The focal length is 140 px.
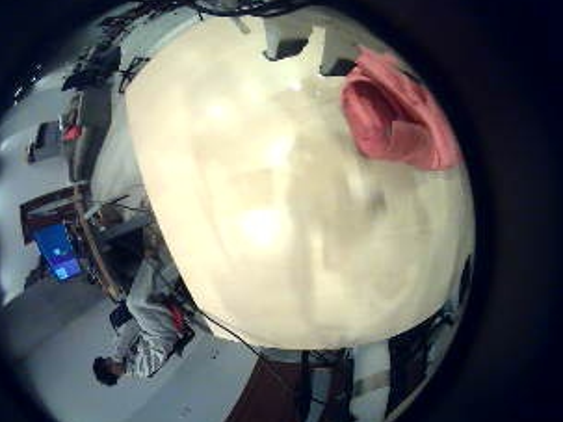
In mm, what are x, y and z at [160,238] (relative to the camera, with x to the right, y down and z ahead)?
(-1301, 277, 1110)

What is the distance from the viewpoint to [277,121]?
16.2 centimetres

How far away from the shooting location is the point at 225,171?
17.9 cm

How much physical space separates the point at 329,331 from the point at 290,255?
0.186m

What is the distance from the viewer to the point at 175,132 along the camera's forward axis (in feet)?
0.564

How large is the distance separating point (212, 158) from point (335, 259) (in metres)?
0.217

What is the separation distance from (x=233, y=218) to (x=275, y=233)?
0.064 metres

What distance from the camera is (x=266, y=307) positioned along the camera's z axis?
217mm

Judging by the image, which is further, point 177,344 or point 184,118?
point 177,344

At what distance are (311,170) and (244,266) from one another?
168 mm

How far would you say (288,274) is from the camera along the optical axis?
0.653ft

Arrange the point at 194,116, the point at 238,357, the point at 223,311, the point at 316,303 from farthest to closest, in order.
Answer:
the point at 238,357 > the point at 223,311 > the point at 316,303 > the point at 194,116

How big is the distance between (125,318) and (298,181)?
6.786ft

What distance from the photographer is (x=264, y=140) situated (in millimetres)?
168

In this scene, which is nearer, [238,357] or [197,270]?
[197,270]

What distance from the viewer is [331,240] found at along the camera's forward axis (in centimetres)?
18.3

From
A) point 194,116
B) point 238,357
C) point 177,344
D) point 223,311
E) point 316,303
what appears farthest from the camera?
point 238,357

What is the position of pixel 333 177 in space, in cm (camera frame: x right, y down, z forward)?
(6.2, -3.9, 16.9)

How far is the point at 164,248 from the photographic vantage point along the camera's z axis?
112.6 cm

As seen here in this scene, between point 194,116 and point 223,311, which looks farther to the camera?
point 223,311

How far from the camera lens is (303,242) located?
0.188 meters

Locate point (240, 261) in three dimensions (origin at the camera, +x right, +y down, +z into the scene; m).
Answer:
(-0.061, 0.080, 0.205)

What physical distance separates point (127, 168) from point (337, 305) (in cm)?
226.1
